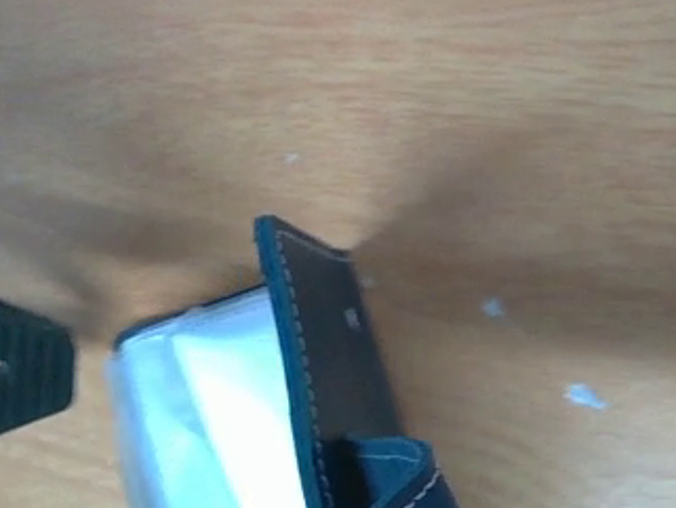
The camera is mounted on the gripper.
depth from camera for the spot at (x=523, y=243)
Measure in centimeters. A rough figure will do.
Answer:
From where the picture was taken, the spot at (x=523, y=243) is about 20 centimetres away.
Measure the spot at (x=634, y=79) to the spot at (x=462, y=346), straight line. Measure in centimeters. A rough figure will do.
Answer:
The spot at (x=462, y=346) lies at a distance from the spot at (x=634, y=79) of about 7 centimetres.
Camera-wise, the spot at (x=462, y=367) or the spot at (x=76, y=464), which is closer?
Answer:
For the spot at (x=462, y=367) versus the spot at (x=76, y=464), closer to the camera is the spot at (x=462, y=367).
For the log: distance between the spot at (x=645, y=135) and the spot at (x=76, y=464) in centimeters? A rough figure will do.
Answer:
The 3D distance between the spot at (x=645, y=135) and the spot at (x=76, y=464) comes to 19 centimetres.
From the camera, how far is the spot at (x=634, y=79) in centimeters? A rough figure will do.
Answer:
The distance between the lens and the spot at (x=634, y=79) is 19 centimetres.
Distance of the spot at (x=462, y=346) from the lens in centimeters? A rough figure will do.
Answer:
The camera is separated from the spot at (x=462, y=346) by 21 centimetres.
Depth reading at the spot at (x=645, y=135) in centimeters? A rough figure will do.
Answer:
The spot at (x=645, y=135) has a depth from the camera of 19 centimetres.
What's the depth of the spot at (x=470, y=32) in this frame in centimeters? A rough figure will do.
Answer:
The distance between the lens and the spot at (x=470, y=32) is 21 centimetres.
